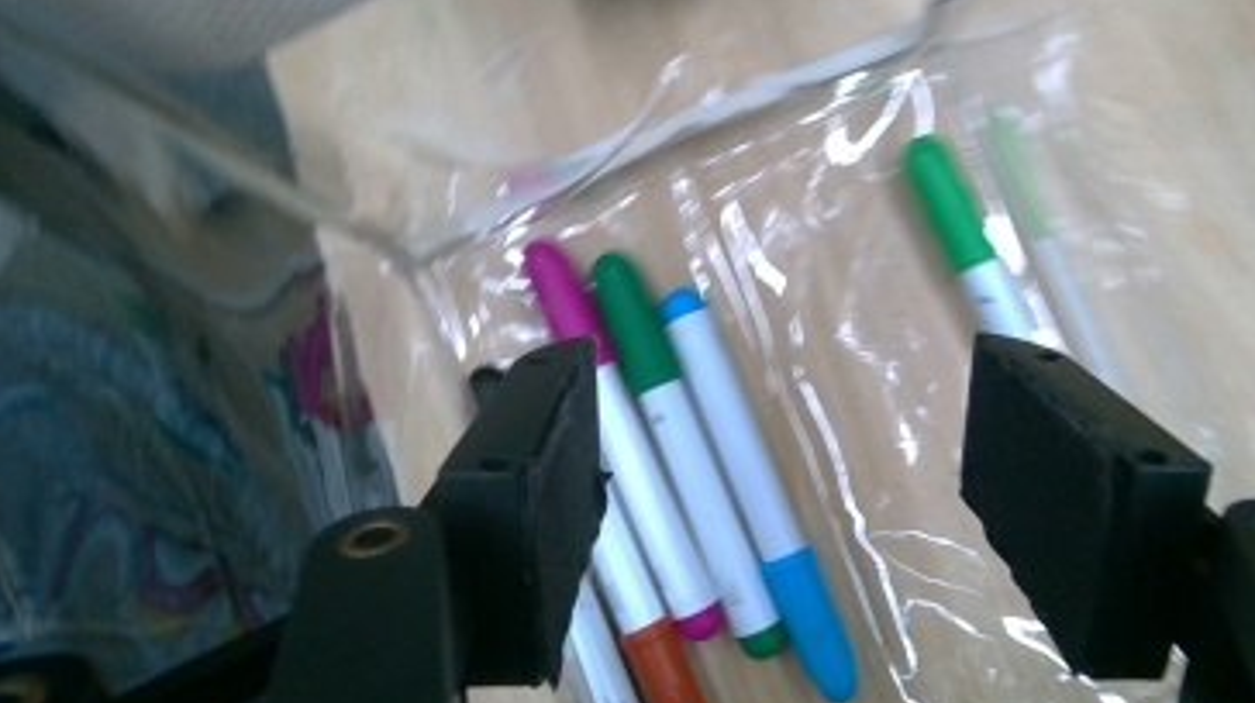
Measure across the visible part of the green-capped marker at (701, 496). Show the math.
Actual size ≈ 13.3 cm
Edges: (606, 257), (765, 658)
Size in pixels = √((765 - 606)² + (658 - 257)²) = 431 px
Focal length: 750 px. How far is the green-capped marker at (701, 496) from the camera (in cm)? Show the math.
Distance from the camera = focal length · actual size / size in pixels = 750 · 13.3 / 431 = 23.1 cm
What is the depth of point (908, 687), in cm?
23.6
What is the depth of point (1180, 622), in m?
0.072
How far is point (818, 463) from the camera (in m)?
0.245
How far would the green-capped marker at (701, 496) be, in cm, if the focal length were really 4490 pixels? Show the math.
Distance from the camera = focal length · actual size / size in pixels = 4490 · 13.3 / 431 = 138.6 cm
